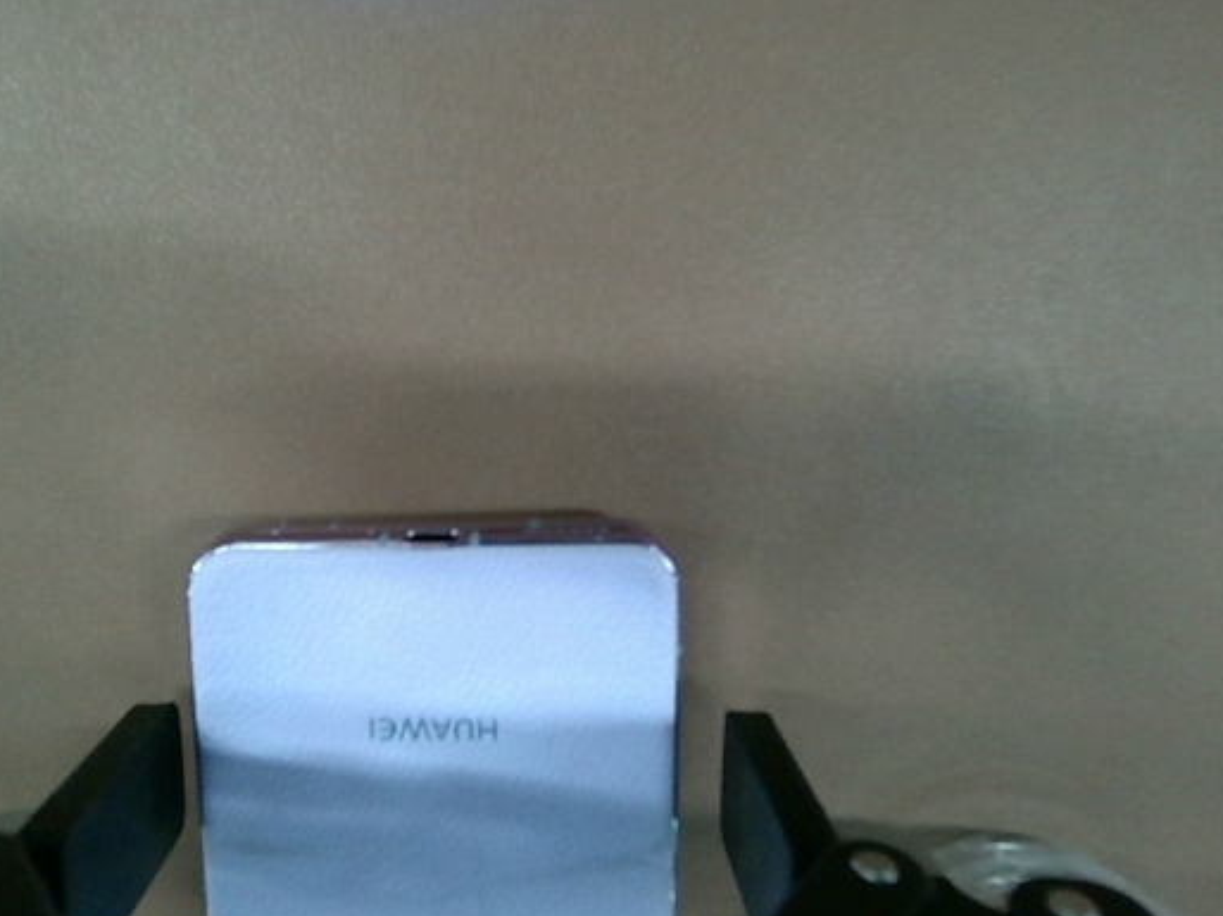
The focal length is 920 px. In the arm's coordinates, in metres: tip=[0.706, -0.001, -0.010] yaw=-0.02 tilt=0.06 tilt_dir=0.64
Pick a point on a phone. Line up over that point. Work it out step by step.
Phone: at (434, 698)
Going straight down, the gripper lands at: (461, 733)
Error right in the picture: about -0.003 m
Error up in the picture: about 0.016 m
Picture right, in the arm's axes = (cos(yaw), sin(yaw)) = (cos(-0.02), sin(-0.02)) = (1.000, -0.020)
Picture up, in the arm's axes = (-sin(yaw), cos(yaw)) = (0.020, 1.000)
Move = error right * picture right + error up * picture up = -0.003 * (1.000, -0.020) + 0.016 * (0.020, 1.000) = (-0.003, 0.016) m
New position = tip + move = (0.706, -0.001) + (-0.003, 0.016) = (0.703, 0.015) m
Length of the move = sqrt((-0.003)^2 + 0.016^2) = 0.016 m
Lined up before the move (within 0.02 m)? 0.016 < 0.02, so yes
